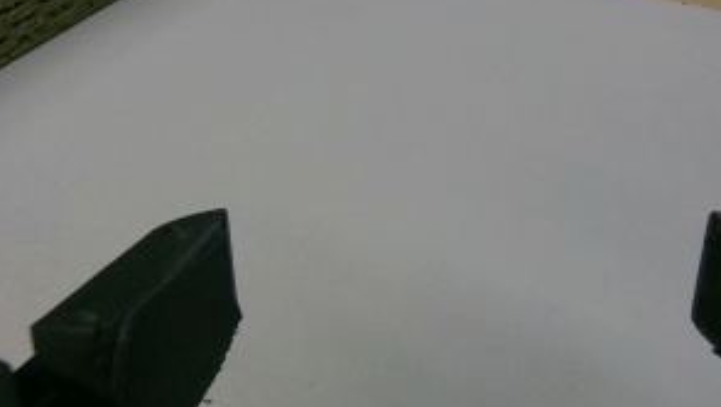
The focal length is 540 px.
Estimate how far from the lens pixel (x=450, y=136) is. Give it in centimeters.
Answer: 30 centimeters.
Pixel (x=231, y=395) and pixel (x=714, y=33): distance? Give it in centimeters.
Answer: 37 centimeters.
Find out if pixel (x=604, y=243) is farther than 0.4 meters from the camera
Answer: No.
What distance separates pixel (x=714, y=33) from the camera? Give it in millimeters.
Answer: 340 millimeters.
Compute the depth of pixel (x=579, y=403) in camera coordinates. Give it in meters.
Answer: 0.21 meters.
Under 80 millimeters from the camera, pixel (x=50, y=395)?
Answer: Yes.
